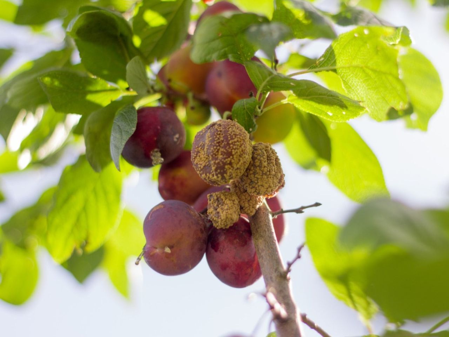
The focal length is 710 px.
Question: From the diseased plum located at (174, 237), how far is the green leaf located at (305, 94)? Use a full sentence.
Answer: Between the diseased plum located at (174, 237) and the green leaf located at (305, 94), the distance is 112 mm.

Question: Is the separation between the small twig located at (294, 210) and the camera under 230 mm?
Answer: no

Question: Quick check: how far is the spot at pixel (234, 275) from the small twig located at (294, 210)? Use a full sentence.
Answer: distance from the spot at pixel (234, 275) to the small twig located at (294, 210) is roughly 50 mm

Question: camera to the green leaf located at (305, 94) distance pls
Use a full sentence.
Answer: The green leaf located at (305, 94) appears at a camera distance of 410 mm.

